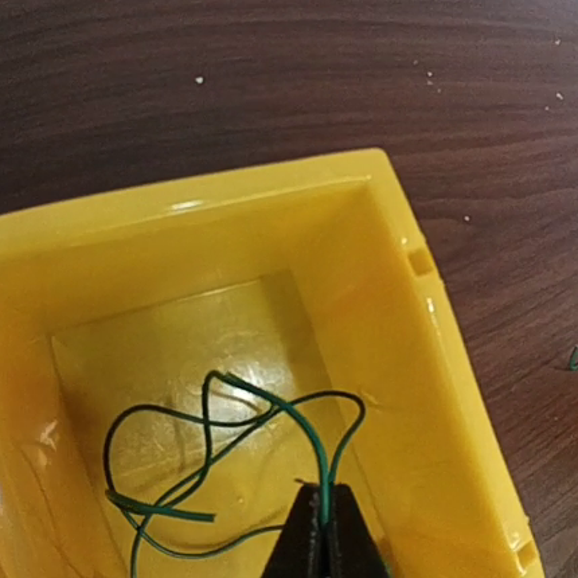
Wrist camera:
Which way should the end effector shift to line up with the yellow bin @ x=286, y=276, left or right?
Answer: Left.
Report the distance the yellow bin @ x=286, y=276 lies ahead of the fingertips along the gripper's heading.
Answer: 10.1 centimetres.
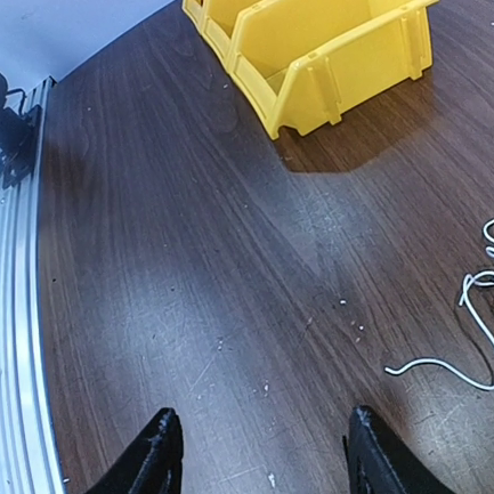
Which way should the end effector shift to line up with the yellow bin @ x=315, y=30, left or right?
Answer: Right.
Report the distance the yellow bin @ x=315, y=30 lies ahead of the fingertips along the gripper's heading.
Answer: 34.9 centimetres.
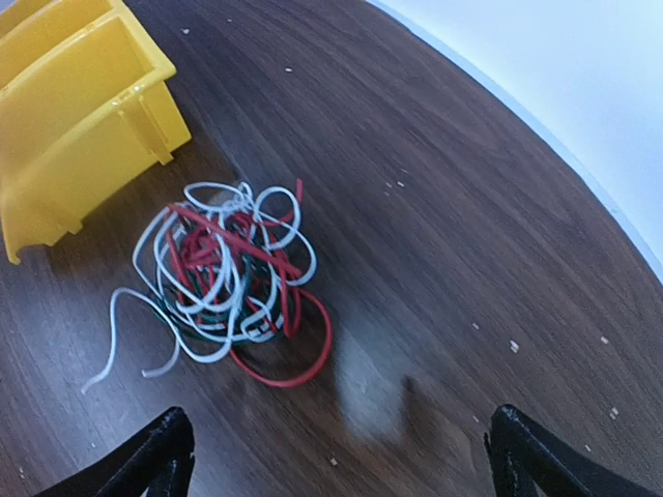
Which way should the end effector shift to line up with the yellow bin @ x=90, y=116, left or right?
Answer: Left.
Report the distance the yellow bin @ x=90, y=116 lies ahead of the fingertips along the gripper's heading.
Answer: 11.9 centimetres.
